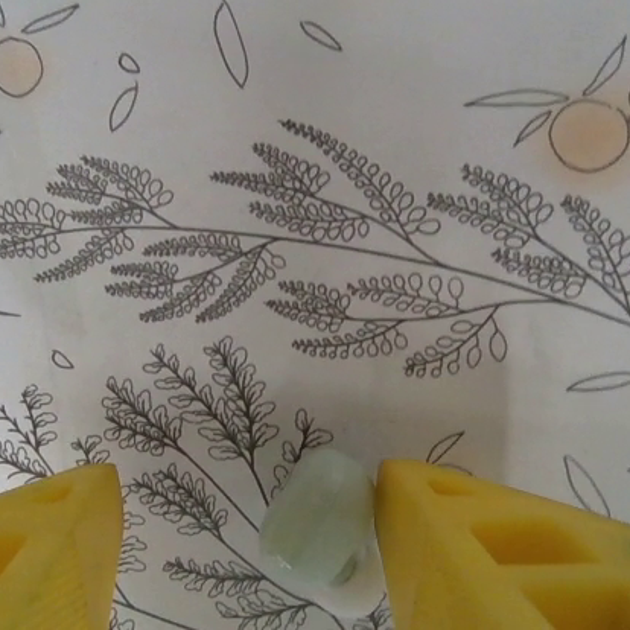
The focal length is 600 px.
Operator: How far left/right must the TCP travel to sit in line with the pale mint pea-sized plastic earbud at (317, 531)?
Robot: Best guess: 11 mm right.
